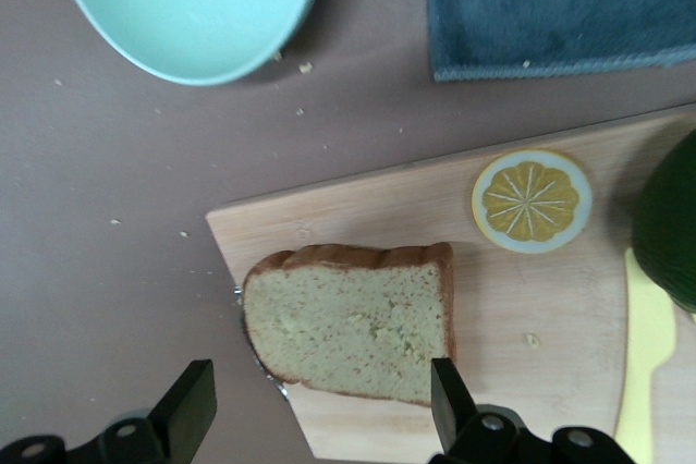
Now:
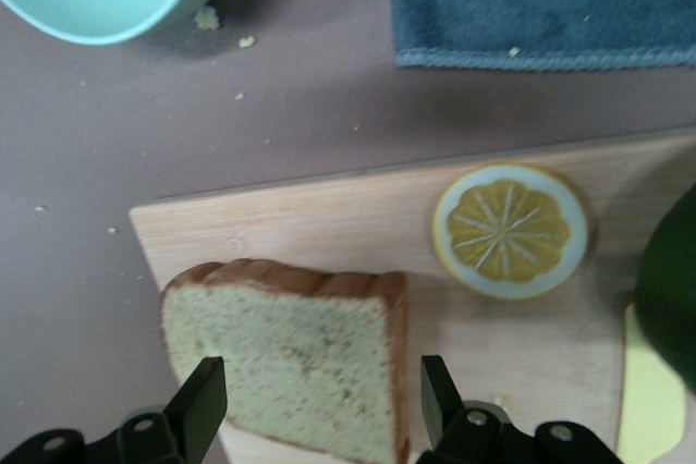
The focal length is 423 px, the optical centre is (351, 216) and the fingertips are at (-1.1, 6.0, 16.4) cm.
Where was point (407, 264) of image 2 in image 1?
[451, 235]
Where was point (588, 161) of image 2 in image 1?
[589, 142]
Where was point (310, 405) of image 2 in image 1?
[377, 360]
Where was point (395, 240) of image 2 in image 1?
[441, 216]
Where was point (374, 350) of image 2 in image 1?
[430, 306]
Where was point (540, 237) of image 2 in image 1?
[556, 204]
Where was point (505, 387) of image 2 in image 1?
[535, 326]
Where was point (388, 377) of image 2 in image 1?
[442, 327]
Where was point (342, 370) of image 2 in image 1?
[403, 327]
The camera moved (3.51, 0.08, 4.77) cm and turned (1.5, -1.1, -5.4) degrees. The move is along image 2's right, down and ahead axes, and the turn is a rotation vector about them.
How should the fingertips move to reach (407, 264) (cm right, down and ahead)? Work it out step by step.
Match in image 1: (451, 235)
Lens distortion: small
Corrected for the turn = (451, 235) rotated by (-1.5, 1.1, 5.4) degrees = (457, 256)
Parallax in x = 457 - 407 = 50 px
Pixels from centre = 457 - 351 = 106 px
Depth = (focal length * move right - pixels from centre * move ahead) / parallax = (423 * 3.51 - 106 * 4.77) / 50 = (1484.73 - 505.62) / 50 = 979.11 / 50 = 19.6 cm
Right of the camera = (x - centre x) * depth / focal length = (407 - 351) * 19.6 / 423 = 2.6 cm
Down from the camera = (y - centre y) * depth / focal length = (264 - 216) * 19.6 / 423 = 2.2 cm
Offset = (right, down, depth) - fingertips = (2.6, 2.2, 19.6) - (-1.1, 6.0, 16.4) = (3.7, -3.8, 3.2) cm
If I closed now, would that point be between the fingertips? no
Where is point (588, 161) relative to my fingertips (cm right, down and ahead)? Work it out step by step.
Match in image 1: (589, 142)
Lens distortion: small, but the point shifts too little to triangulate reliably
Estimated depth: about 15.4 cm
Right of the camera = (x - centre x) * depth / focal length = (588 - 351) * 15.4 / 423 = 8.6 cm
Down from the camera = (y - centre y) * depth / focal length = (161 - 216) * 15.4 / 423 = -2.0 cm
Offset = (right, down, depth) - fingertips = (8.6, -2.0, 15.4) - (-1.1, 6.0, 16.4) = (9.7, -8.0, -1.0) cm
If I closed now, would that point be between the fingertips? no
